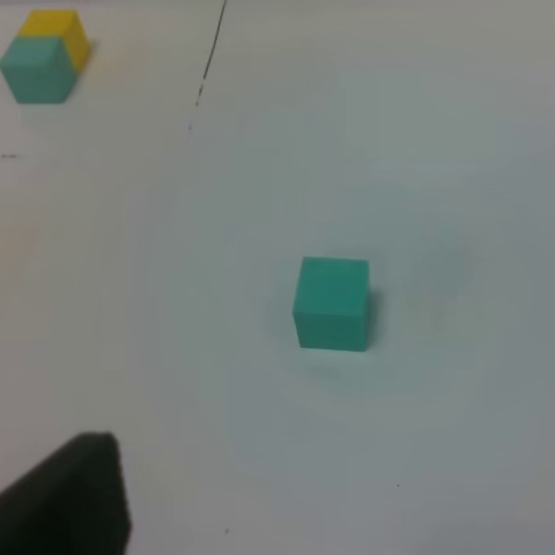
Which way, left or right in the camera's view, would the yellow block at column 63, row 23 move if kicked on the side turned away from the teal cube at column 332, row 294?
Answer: right
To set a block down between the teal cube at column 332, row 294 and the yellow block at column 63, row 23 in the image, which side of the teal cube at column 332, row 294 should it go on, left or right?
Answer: left
